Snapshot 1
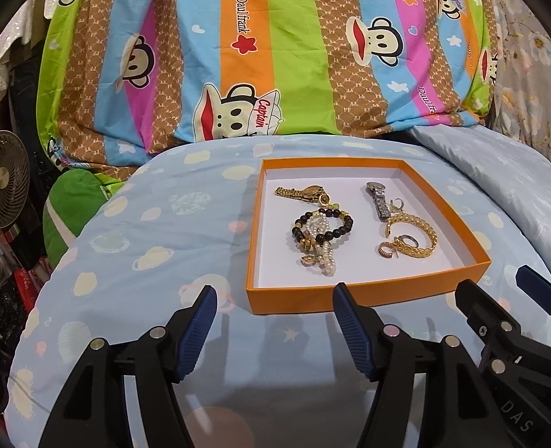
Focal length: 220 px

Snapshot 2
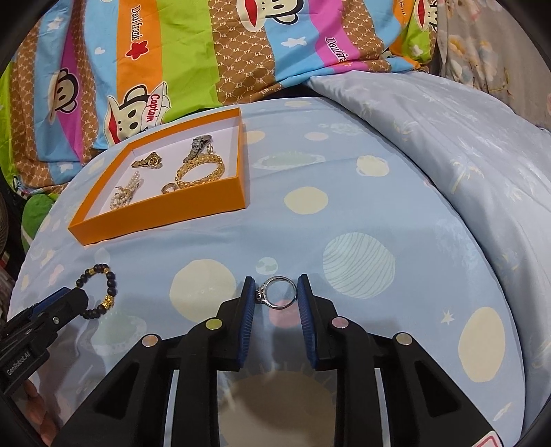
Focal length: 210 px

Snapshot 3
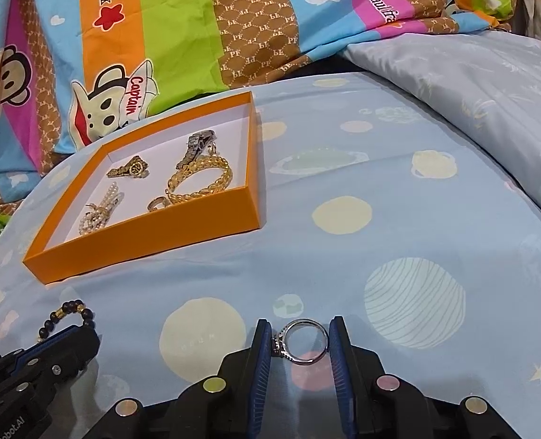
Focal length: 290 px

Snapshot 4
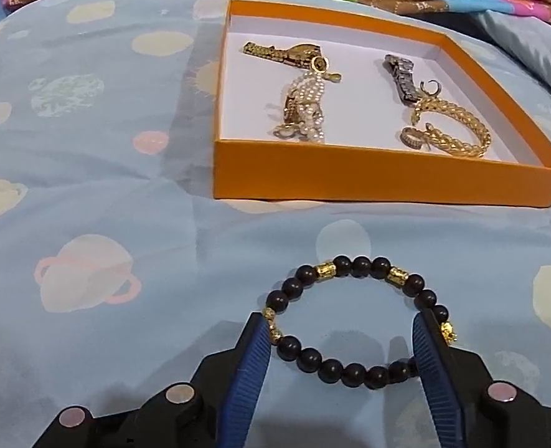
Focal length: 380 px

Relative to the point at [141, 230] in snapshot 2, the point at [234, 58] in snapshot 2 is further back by 230 mm.
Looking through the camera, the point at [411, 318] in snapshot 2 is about 101 mm away.
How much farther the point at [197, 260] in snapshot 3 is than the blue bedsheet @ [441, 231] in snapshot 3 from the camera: 27 mm.
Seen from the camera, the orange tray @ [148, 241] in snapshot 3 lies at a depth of 179 mm.
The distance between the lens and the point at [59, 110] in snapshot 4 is 204 mm.
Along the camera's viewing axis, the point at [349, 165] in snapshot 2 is 201 mm out.
